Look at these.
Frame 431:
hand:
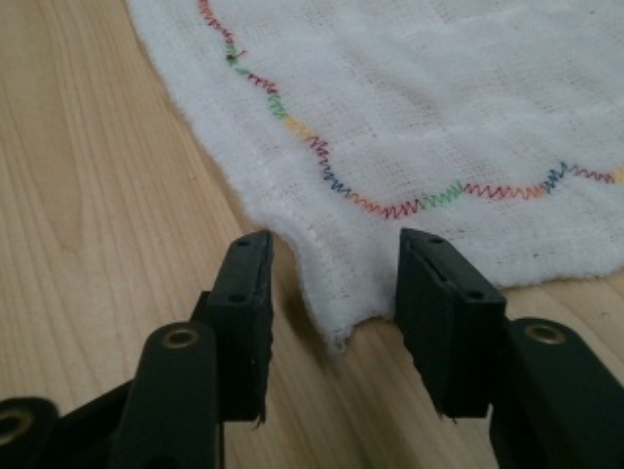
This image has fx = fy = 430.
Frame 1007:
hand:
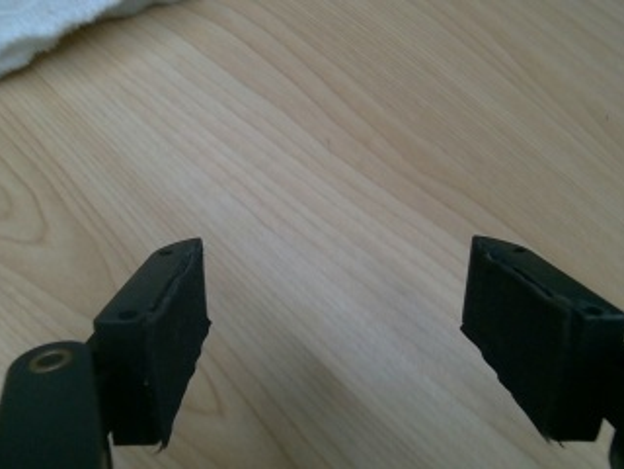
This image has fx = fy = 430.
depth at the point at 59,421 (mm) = 50
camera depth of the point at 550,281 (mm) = 75
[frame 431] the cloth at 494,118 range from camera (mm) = 139
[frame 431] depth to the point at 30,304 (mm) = 112
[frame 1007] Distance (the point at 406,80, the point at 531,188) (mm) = 76
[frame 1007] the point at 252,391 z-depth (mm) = 128
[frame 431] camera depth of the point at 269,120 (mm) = 138
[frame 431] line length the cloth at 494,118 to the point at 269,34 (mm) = 84
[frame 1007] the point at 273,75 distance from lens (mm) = 185
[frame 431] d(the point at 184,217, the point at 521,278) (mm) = 96
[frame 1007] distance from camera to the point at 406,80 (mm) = 205
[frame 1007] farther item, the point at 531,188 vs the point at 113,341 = point at 531,188
